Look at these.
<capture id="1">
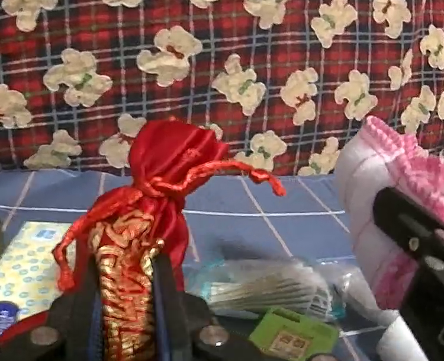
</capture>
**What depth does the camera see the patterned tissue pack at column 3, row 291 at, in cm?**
That's 15.4 centimetres.

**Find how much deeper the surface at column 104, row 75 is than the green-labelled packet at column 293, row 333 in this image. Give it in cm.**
By about 18.7 centimetres.

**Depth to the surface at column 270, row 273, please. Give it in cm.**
Roughly 24.8 centimetres.

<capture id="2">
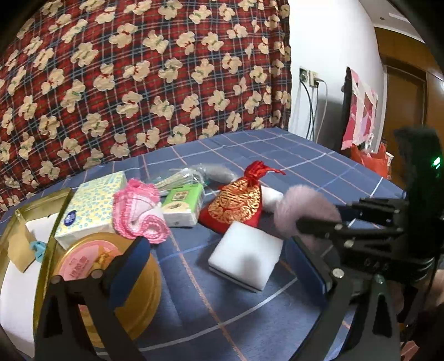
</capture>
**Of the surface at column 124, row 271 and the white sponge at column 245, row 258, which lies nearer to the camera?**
That would be the surface at column 124, row 271.

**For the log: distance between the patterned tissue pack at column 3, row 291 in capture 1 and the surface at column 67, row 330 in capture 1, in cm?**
The distance is about 11.1 centimetres.

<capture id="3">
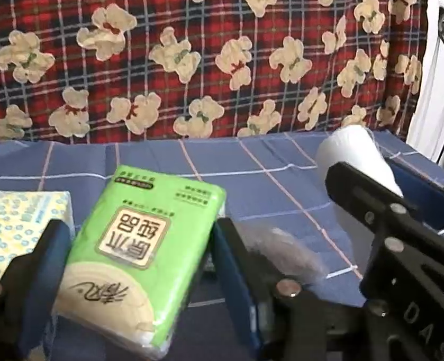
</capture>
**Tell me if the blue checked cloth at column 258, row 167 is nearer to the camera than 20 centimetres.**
no

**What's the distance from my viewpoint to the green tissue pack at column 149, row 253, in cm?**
That's 10.8 centimetres.

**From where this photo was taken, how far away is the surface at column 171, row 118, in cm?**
45.7 centimetres.

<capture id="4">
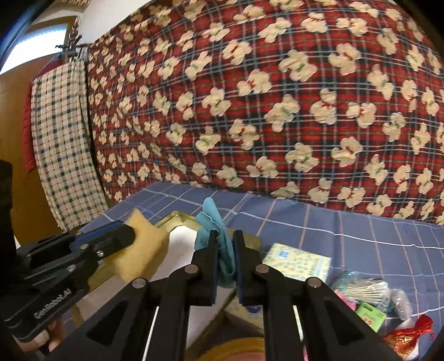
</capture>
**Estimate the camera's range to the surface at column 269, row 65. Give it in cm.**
The camera is 27.5 centimetres from the surface at column 269, row 65.

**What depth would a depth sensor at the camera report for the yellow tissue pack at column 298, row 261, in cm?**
19.5 centimetres, roughly.

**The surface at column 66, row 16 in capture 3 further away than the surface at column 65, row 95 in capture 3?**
no

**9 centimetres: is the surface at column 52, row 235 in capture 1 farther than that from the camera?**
yes

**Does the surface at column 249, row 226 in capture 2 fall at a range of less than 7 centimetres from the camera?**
no

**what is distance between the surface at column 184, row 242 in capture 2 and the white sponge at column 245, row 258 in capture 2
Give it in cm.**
Roughly 8.3 centimetres in a straight line.

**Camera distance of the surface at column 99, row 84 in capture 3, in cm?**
Its depth is about 38.4 centimetres.

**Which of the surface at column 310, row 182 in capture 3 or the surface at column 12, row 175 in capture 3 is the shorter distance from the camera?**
Pretty sure it's the surface at column 12, row 175 in capture 3.

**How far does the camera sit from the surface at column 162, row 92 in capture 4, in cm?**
It's 42.0 centimetres away.

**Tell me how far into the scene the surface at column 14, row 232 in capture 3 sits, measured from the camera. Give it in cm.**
Its depth is about 16.1 centimetres.

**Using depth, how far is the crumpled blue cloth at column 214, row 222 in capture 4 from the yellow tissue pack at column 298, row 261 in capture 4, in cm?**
That's roughly 14.6 centimetres.

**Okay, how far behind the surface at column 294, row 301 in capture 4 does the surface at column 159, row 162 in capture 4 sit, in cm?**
About 54.1 centimetres.

